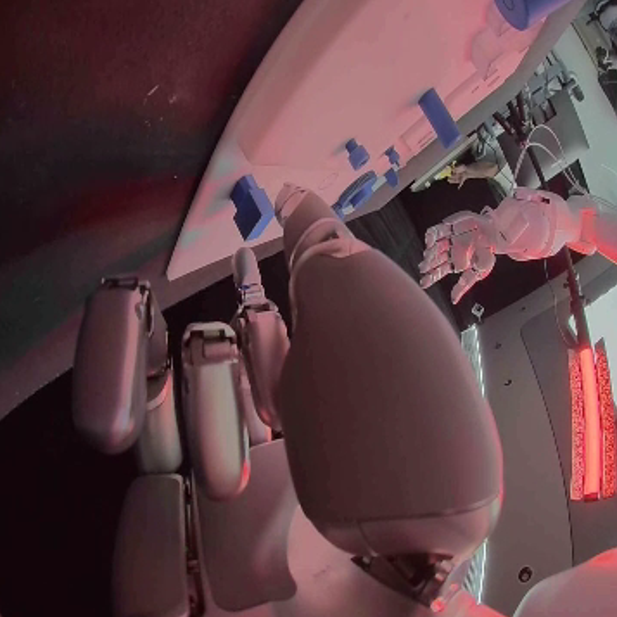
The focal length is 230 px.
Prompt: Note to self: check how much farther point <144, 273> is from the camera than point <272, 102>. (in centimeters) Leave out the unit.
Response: 6.2

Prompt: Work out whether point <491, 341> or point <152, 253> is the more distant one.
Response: point <491, 341>

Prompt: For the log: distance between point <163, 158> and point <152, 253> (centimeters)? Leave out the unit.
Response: 6.7

